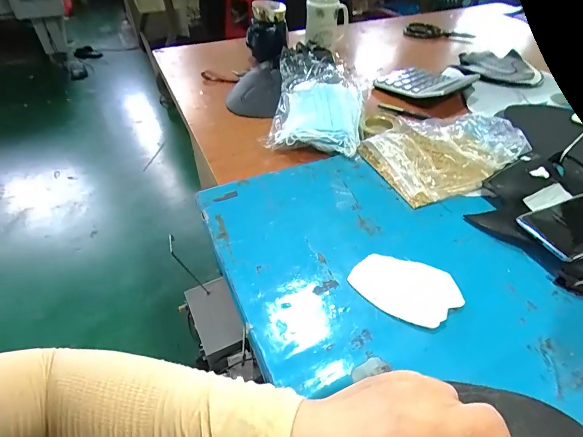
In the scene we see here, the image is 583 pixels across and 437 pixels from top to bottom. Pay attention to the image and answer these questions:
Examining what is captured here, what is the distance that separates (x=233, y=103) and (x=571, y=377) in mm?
677

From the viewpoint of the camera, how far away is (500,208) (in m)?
0.459

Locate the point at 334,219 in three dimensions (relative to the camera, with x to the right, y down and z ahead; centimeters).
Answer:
(5.5, 0.1, 45.4)

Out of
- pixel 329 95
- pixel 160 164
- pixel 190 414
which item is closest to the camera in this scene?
pixel 190 414

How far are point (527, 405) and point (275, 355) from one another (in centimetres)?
20.1

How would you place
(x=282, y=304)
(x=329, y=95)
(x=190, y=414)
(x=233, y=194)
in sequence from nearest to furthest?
(x=190, y=414) → (x=282, y=304) → (x=233, y=194) → (x=329, y=95)

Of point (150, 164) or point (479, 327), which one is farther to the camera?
point (150, 164)

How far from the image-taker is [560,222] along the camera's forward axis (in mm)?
426

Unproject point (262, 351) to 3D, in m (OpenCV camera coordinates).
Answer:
(-0.026, 0.122, 0.328)

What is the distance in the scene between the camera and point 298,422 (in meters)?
0.218

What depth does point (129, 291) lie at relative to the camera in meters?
1.403

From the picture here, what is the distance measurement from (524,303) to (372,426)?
25.6 cm

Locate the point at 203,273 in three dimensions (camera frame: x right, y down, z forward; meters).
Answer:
(-0.337, 0.210, 1.366)

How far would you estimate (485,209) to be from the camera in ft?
1.535

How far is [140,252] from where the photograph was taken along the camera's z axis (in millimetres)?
1354

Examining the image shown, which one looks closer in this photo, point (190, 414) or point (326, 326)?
point (190, 414)

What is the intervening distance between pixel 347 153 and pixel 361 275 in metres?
0.240

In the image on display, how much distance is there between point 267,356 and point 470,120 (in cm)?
54.3

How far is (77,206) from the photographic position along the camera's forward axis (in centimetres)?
171.7

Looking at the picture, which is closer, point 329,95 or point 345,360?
point 345,360

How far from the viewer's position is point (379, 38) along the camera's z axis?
1.111 meters

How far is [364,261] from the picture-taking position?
39.6 cm

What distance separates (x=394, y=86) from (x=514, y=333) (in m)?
0.539
